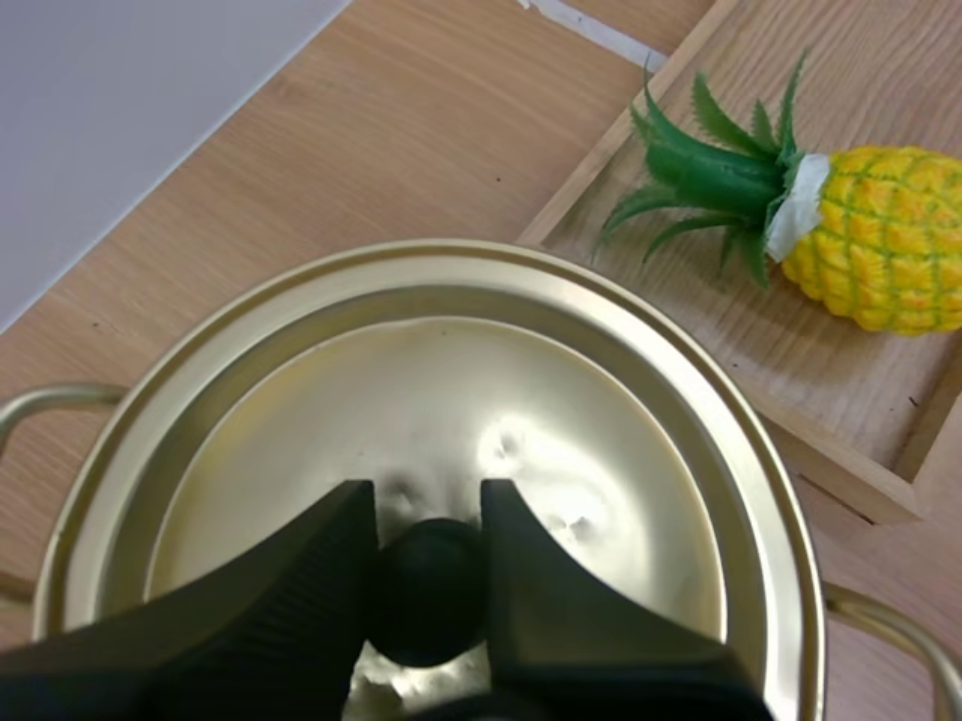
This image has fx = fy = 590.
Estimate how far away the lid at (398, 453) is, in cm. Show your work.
True size ≈ 16.0 cm
Endpoints: (112, 421), (793, 498)
Size in pixels = √((793 - 112)² + (498 - 421)²) = 685 px
Distance from the camera = focal length · true size / size in pixels = 590 · 16.0 / 685 = 13.8 cm
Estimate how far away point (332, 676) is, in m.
0.098
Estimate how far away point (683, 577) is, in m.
0.136
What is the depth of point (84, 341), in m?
0.228
